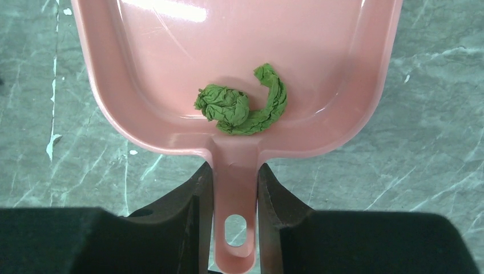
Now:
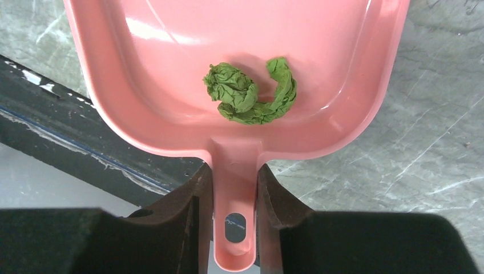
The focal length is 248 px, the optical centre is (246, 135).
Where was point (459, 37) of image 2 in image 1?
hidden
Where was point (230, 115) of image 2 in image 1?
moved
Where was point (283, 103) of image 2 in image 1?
moved
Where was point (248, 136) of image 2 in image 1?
moved
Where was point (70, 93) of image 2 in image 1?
hidden
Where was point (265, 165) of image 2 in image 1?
on the gripper
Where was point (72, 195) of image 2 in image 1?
out of view
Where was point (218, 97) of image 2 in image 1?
moved
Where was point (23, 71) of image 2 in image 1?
out of view
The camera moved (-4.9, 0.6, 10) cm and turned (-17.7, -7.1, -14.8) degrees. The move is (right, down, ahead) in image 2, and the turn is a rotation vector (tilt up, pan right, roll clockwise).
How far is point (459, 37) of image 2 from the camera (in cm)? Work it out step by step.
Match in image 1: hidden, so can't triangulate
Estimated depth ~ 14.9 cm
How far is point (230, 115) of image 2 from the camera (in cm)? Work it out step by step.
Match in image 1: it moved, so can't triangulate
Estimated depth ~ 13.3 cm
